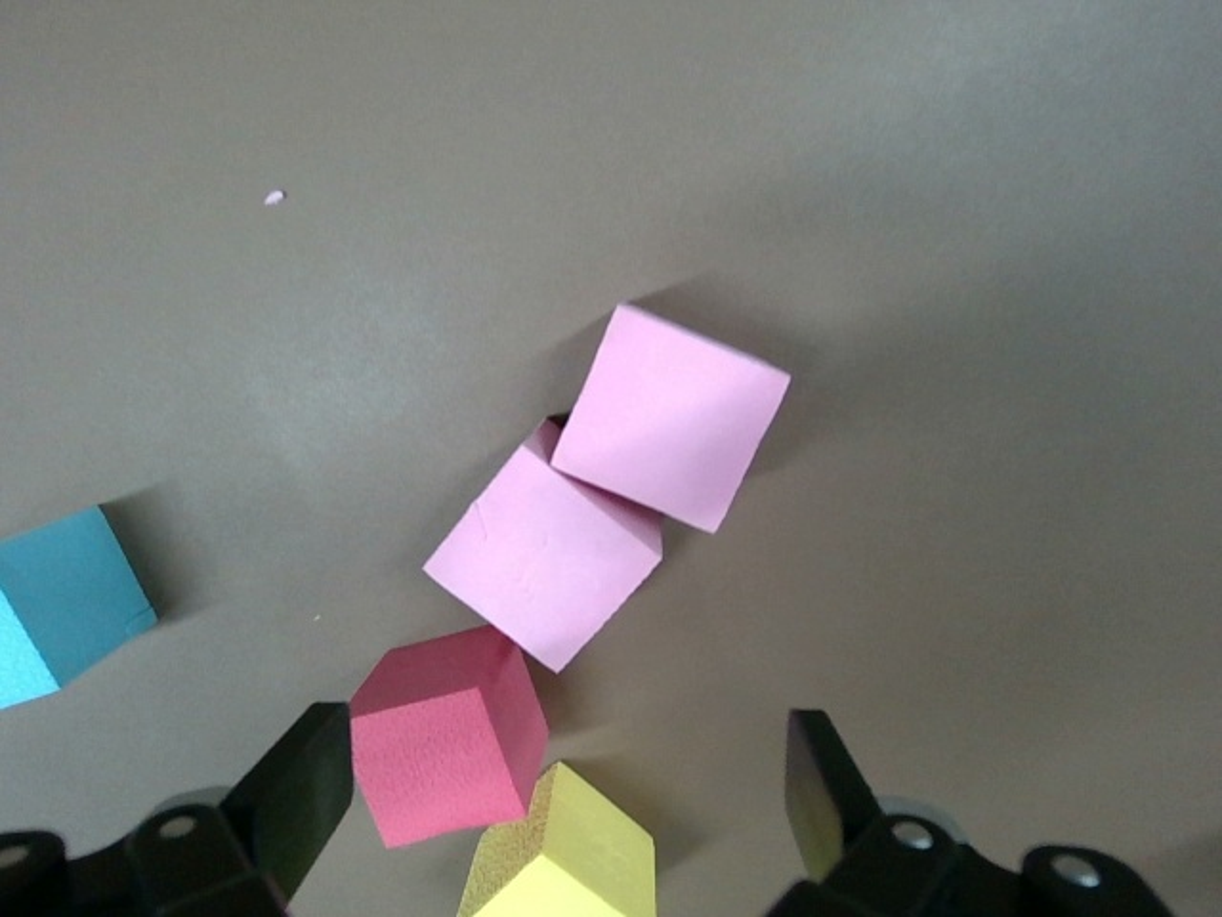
> Turn the picture a quarter turn counterclockwise: would the pale pink cube at (x=676, y=409) be above or below the pink block at (x=447, y=715)?
Above.
> If the pink block at (x=447, y=715) and the pale pink cube at (x=676, y=409) were swept leftward together in the camera's view, which of the pale pink cube at (x=676, y=409) or the pink block at (x=447, y=715) would be at the back, liable to be bumped from behind?
The pale pink cube.
> Suppose the image is a map with north at the bottom. Is the pale pink cube at (x=676, y=409) north of the pink block at (x=447, y=715)?
No.
